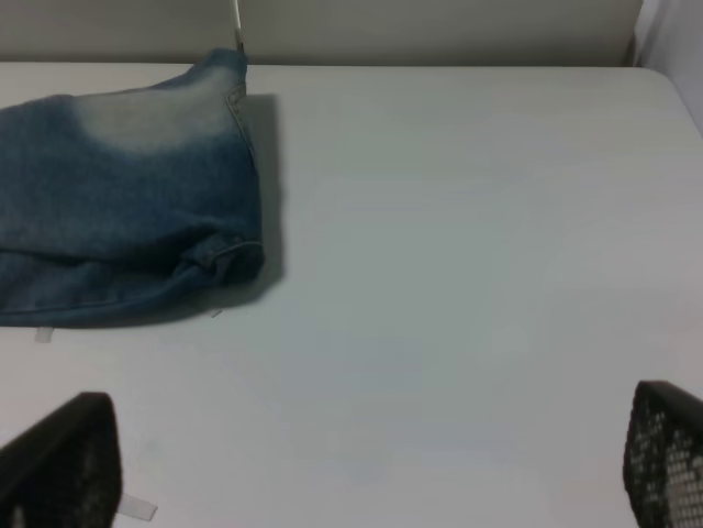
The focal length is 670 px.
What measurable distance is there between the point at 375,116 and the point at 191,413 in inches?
13.04

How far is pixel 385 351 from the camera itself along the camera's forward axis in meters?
0.452

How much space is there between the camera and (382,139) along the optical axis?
0.602 metres

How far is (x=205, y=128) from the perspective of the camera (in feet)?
1.748

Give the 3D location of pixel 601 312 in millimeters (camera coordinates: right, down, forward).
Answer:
(174, 33, 475)

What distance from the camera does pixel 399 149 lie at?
0.593 metres

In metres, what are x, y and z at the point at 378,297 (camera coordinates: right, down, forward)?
(0.017, 0.023, 0.482)

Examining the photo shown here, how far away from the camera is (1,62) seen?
0.684 metres

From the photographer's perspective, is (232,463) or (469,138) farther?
(469,138)

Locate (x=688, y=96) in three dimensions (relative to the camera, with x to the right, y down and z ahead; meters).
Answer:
(0.315, -0.160, 0.638)

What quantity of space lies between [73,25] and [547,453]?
0.578 m

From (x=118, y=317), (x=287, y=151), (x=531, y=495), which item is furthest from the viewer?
(x=287, y=151)

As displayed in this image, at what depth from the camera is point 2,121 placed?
535 millimetres

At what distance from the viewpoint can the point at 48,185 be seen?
49.6cm

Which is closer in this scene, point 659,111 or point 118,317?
point 118,317

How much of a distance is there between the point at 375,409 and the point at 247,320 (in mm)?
111

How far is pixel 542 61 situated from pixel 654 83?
113 mm

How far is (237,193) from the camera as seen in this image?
1.663 ft

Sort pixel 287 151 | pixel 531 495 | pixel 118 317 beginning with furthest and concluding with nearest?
1. pixel 287 151
2. pixel 118 317
3. pixel 531 495

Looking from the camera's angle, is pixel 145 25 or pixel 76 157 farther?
pixel 145 25

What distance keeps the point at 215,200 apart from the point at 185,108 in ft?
0.329

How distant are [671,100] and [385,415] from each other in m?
0.439

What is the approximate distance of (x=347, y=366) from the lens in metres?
0.443
